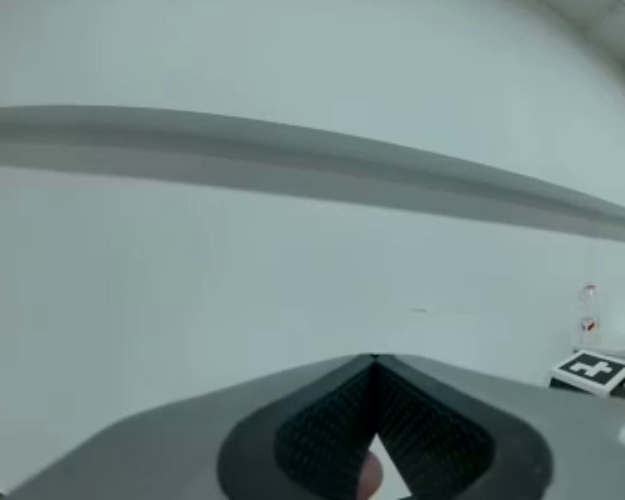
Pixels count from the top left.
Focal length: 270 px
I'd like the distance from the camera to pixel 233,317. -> 30 inches
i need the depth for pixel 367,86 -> 28 inches
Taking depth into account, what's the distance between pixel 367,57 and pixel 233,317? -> 35 inches
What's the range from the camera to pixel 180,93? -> 25 inches
